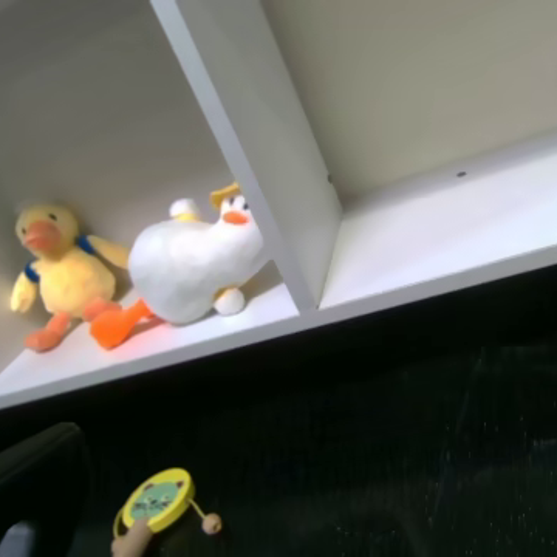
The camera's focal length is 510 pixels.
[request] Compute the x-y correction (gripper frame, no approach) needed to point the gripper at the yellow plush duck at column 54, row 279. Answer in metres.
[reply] left: 0.251 m, then down: 0.133 m
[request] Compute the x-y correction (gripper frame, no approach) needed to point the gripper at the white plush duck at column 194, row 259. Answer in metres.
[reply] left: 0.099 m, then down: 0.074 m
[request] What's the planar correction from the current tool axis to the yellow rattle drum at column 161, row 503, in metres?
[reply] left: 0.116 m, then down: 0.213 m
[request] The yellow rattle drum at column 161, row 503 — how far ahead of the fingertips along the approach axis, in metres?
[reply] 0.156 m
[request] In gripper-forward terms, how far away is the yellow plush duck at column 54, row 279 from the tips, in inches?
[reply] 12.7 in
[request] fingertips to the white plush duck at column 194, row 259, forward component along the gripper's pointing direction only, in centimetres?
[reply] 24.4 cm
